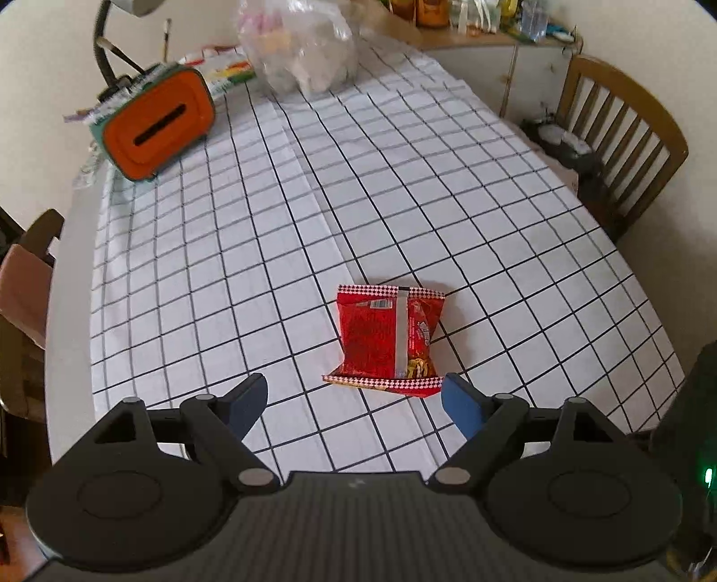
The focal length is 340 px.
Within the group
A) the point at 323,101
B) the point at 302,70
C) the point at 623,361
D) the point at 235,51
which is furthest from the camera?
the point at 235,51

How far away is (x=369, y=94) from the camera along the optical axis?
0.502 meters

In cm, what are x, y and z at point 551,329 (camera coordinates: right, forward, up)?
(20.2, 30.1, -3.1)

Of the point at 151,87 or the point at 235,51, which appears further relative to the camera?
the point at 235,51

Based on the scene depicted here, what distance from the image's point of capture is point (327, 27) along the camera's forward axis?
14.45 inches

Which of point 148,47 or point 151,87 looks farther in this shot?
point 148,47

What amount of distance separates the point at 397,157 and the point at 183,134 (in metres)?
0.343

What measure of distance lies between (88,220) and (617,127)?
4.338 ft

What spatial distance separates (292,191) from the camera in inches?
16.18

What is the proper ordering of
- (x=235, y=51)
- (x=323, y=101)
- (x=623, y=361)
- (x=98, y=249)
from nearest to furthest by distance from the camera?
(x=623, y=361), (x=98, y=249), (x=323, y=101), (x=235, y=51)

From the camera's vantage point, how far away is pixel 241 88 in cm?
55.9

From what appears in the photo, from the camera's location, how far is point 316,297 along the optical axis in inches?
13.39

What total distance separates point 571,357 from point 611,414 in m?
0.080

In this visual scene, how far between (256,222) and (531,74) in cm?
86.4

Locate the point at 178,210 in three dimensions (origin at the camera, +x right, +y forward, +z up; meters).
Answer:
(-0.251, 0.420, 0.127)

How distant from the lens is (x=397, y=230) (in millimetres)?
369

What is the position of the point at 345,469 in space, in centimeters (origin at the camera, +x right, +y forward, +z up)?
(-0.8, 26.5, -14.8)

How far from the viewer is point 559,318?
306mm

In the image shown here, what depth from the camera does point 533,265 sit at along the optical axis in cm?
33.5

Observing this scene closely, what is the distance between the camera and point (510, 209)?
371 mm

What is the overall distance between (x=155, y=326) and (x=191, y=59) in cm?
71.1

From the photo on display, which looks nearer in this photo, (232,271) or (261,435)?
(261,435)
